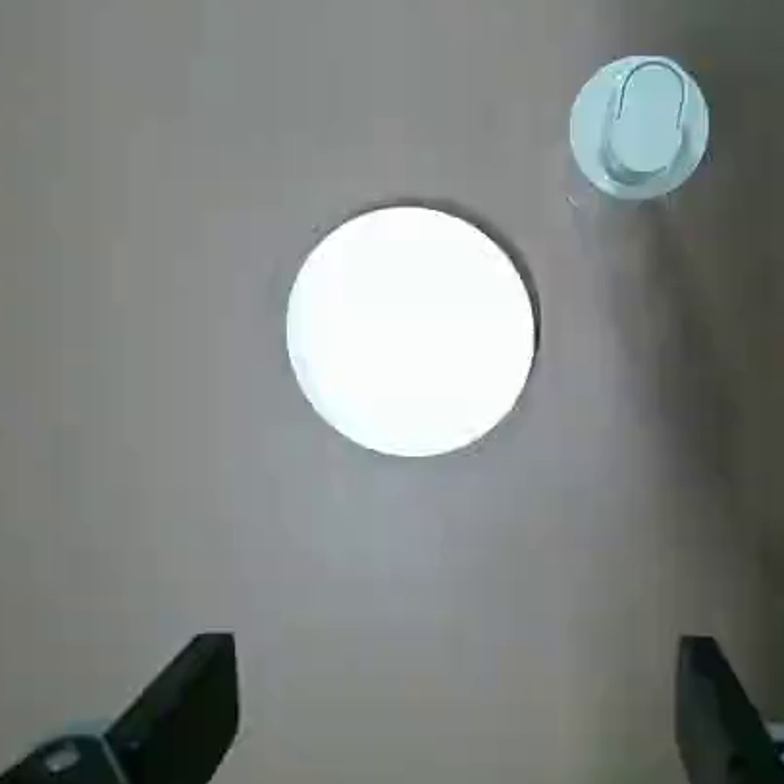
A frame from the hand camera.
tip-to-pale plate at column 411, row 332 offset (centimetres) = left by 6.6, up by 5.3, forward by 41.9
